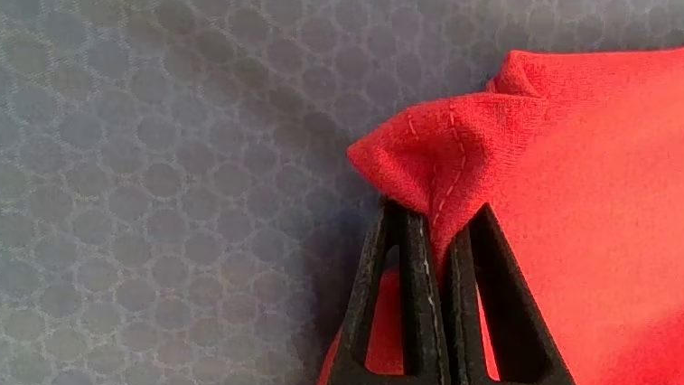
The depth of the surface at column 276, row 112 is 11.8 cm.
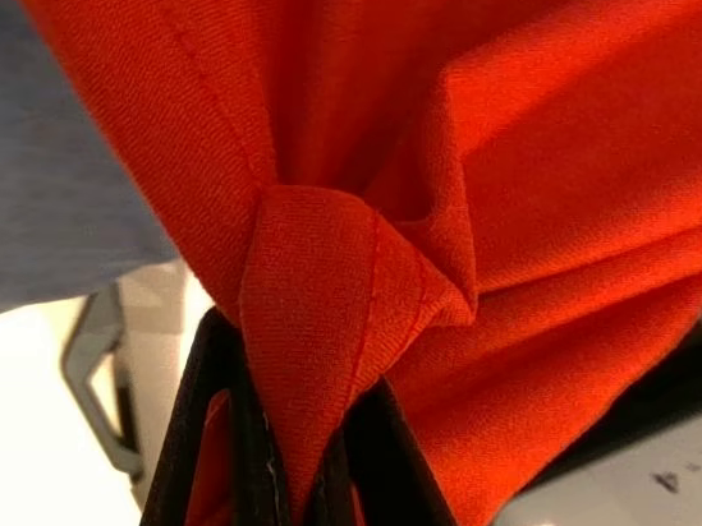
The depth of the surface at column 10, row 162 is 17.4 cm.
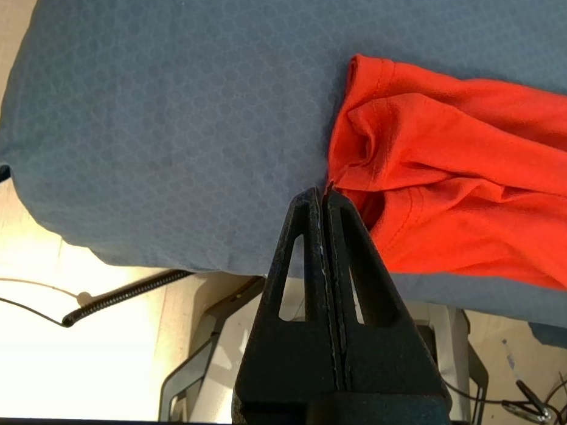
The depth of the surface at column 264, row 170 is 22.7 cm.
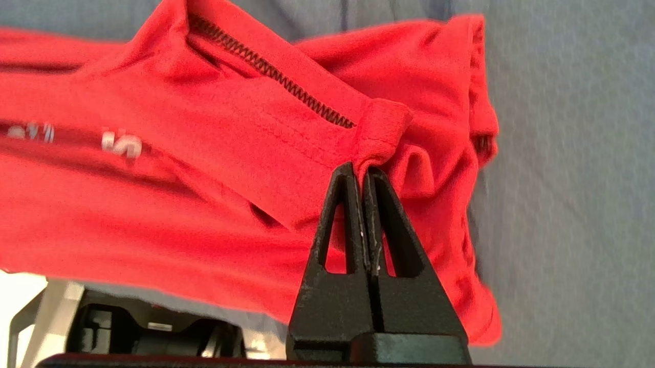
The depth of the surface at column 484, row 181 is 18.8 cm.
